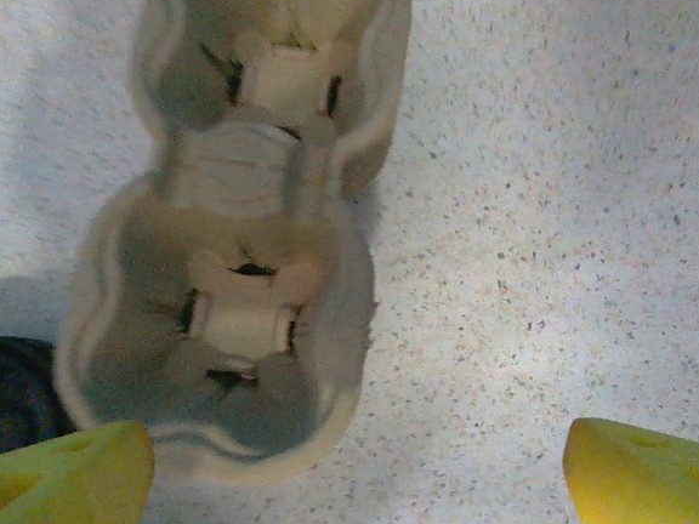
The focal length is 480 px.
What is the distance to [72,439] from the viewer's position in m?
0.082

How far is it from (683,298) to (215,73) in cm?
25.9

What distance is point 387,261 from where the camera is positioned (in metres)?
0.253

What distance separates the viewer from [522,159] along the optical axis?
0.264m

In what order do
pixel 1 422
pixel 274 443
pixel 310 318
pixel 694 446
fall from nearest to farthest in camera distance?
pixel 694 446
pixel 274 443
pixel 310 318
pixel 1 422

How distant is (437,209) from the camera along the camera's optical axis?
0.258 meters

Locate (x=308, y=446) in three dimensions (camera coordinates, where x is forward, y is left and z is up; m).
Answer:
(0.152, 0.013, -0.060)

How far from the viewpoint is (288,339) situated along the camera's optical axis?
0.199m

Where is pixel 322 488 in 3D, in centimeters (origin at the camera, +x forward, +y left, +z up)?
(23.0, 1.3, -11.1)

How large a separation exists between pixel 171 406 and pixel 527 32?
0.906 ft

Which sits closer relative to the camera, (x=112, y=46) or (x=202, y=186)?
(x=202, y=186)

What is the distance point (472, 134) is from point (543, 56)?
66 millimetres

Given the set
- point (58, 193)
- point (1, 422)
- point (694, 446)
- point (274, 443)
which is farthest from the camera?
point (58, 193)

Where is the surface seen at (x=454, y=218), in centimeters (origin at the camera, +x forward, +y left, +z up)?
(25.7, -5.7, 2.3)

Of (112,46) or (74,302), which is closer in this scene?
(74,302)

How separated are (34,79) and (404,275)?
244mm

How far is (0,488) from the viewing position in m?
0.071

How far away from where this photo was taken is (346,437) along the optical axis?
0.235m

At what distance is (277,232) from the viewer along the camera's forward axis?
7.03 inches

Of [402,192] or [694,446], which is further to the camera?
[402,192]

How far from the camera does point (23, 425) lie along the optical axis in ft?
0.688

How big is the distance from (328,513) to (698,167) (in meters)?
0.271

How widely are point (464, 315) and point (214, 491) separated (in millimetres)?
153
